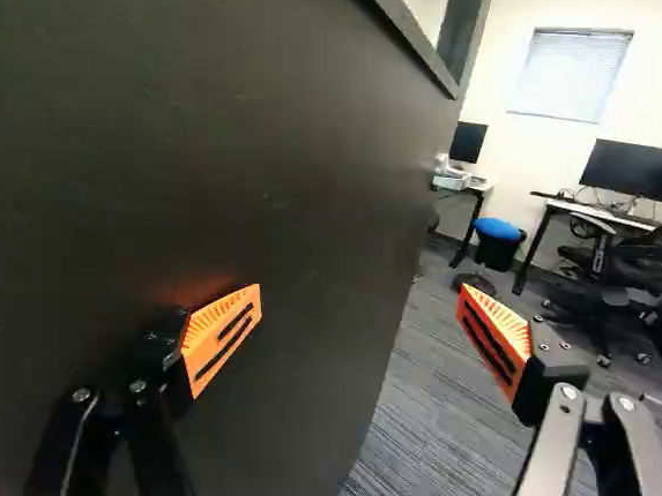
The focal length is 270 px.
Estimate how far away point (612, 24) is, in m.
2.049
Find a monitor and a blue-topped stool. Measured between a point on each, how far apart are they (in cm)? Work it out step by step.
Monitor: at (656, 173), depth ~ 192.2 cm
Blue-topped stool: at (492, 237), depth ~ 190.9 cm
Difference across the image ~ 130.4 cm
Depth difference = 192.2 - 190.9 = 1.3 cm
Distance = sqrt(difference across the image**2 + depth difference**2) = sqrt(130.4**2 + 1.3**2) = 130.4 cm
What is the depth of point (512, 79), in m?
2.473
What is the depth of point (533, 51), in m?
2.349
